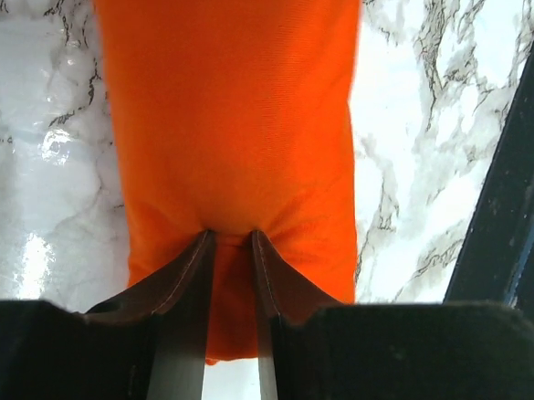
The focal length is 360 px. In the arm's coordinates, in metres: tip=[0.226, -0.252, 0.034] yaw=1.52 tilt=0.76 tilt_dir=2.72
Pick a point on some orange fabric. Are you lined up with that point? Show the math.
Orange fabric: at (228, 64)
Going straight down, the gripper lands at: (229, 239)
Offset right in the image ≈ -0.007 m
Offset up in the image ≈ 0.065 m
Image right, in the arm's axes = (cos(yaw), sin(yaw)) = (cos(1.52), sin(1.52)) = (0.051, 0.999)
Image up, in the arm's axes = (-sin(yaw), cos(yaw)) = (-0.999, 0.051)
Move = offset right × image right + offset up × image up = -0.007 × (0.051, 0.999) + 0.065 × (-0.999, 0.051) = (-0.065, -0.004) m
Goal = tip + move = (0.226, -0.252) + (-0.065, -0.004) = (0.161, -0.256) m
Length of the move = √((-0.065)² + (-0.004)²) = 0.065 m
Lined up (within 0.02 m)? 0.065 ≥ 0.02, so no
